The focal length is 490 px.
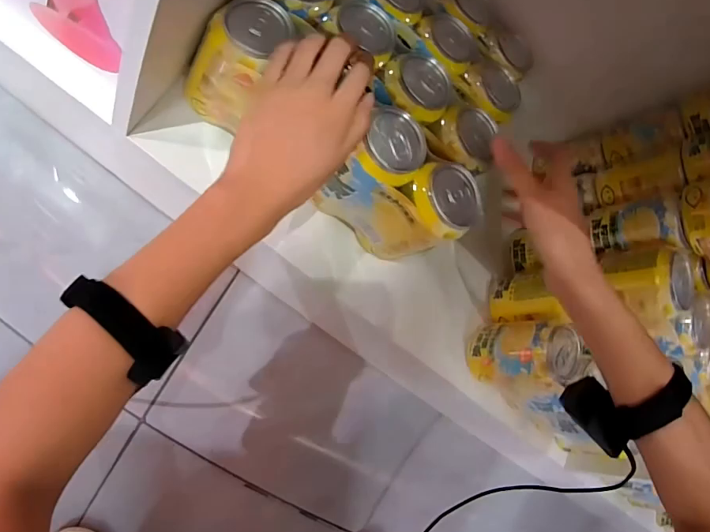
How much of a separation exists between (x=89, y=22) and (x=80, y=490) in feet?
1.427

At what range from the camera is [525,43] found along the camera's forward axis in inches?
18.92

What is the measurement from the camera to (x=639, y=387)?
278 mm

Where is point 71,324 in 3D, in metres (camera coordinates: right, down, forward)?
(-0.145, 0.031, 0.219)

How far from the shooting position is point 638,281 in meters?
0.369

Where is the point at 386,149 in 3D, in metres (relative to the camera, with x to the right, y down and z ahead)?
(0.024, -0.085, 0.349)

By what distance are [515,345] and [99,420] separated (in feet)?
1.209

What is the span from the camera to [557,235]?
0.300 m

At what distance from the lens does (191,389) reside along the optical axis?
47.5cm

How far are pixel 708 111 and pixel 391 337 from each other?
41.4cm

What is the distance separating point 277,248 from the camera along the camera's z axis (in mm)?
421

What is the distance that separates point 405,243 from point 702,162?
305 mm

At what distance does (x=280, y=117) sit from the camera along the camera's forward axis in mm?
299

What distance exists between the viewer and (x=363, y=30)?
36.2cm

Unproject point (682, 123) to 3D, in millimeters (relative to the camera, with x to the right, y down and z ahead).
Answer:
(360, -150, 424)

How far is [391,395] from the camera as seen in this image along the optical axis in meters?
0.591
